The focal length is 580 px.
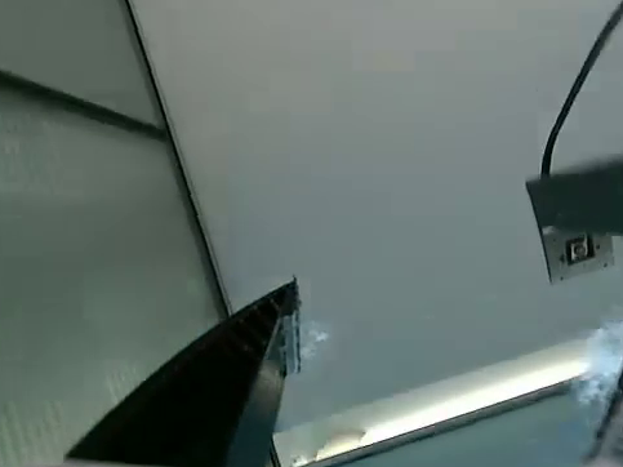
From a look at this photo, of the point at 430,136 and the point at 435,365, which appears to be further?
the point at 435,365

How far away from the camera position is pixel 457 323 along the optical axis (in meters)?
1.973

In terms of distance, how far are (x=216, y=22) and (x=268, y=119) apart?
34.8 cm

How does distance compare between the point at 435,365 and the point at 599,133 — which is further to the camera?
the point at 435,365

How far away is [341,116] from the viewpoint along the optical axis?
187.2 centimetres

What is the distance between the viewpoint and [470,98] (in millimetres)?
1798

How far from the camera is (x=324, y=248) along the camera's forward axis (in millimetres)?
1981

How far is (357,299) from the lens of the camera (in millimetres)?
2006

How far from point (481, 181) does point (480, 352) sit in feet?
1.936

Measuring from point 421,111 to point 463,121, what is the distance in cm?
13.8

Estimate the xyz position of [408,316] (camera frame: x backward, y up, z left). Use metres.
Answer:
(-1.994, -0.285, -0.332)

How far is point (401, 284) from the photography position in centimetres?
197.1

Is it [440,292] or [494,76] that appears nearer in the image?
[494,76]

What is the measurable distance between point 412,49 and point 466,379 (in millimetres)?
1125

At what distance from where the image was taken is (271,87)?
1.888 m

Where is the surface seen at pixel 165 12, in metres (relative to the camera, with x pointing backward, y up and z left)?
(-1.889, 0.716, 0.471)

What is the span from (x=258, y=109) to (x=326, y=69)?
260 millimetres

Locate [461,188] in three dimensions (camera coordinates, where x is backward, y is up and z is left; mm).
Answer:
(-1866, 144, -484)

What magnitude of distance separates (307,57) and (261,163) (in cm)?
37.6

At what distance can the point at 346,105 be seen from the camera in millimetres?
1861

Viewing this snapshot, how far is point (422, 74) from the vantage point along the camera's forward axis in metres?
1.802
